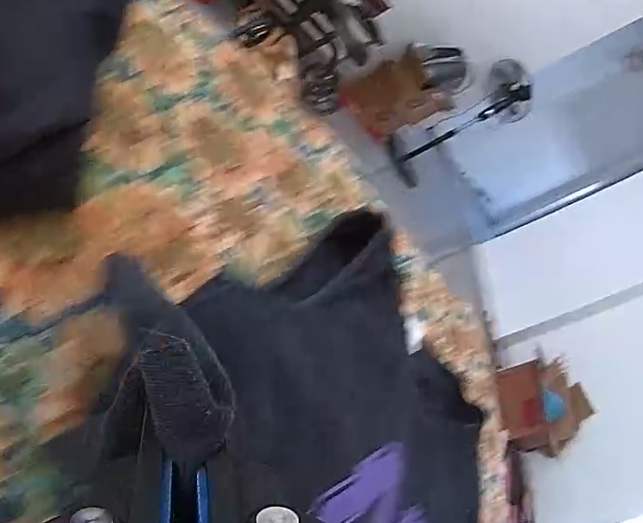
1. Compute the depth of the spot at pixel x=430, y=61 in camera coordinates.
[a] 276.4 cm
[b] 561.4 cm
a
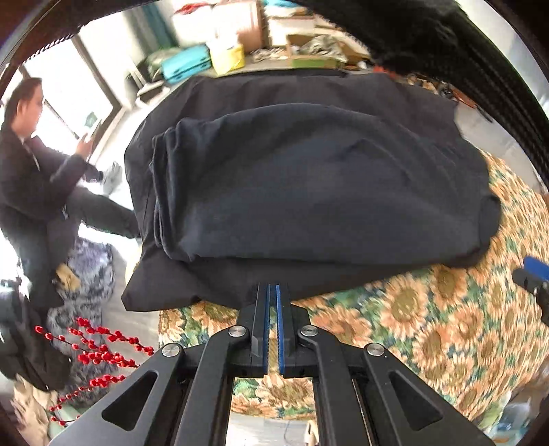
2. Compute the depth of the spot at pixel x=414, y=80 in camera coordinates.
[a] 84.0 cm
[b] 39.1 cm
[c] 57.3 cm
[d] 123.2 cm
d
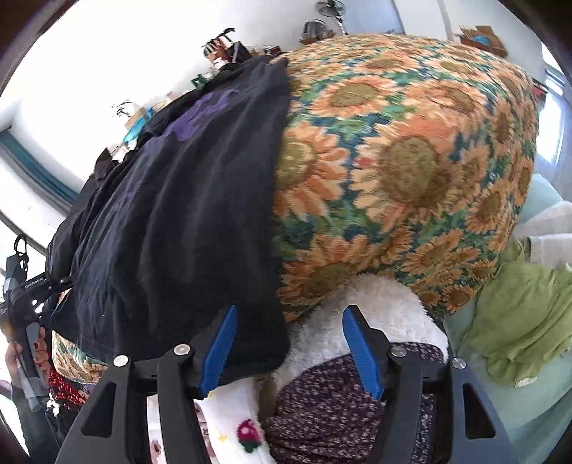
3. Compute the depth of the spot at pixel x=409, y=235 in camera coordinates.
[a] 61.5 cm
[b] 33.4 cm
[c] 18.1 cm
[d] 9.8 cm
c
